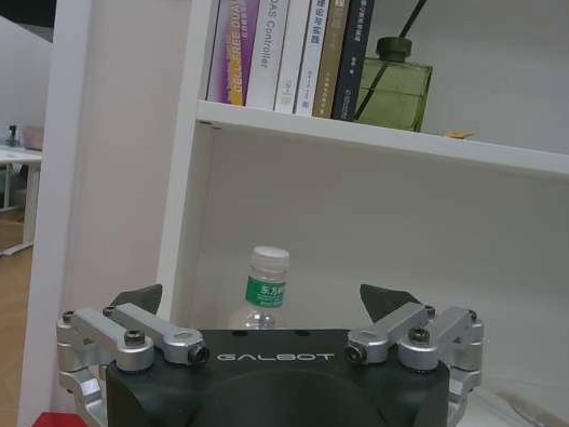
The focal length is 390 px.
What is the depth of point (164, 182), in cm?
58.1
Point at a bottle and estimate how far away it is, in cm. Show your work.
Position in the image: (266, 283)
Endpoints: (246, 286), (283, 296)
Size in the image = sqrt((283 - 246)**2 + (296 - 286)**2) = 38 px
Real size ~ 3.9 cm
Depth = focal length * real size / size in the image = 390 * 3.9 / 38 = 40.0 cm
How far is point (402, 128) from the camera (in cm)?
44.8
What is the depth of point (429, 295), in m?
0.577
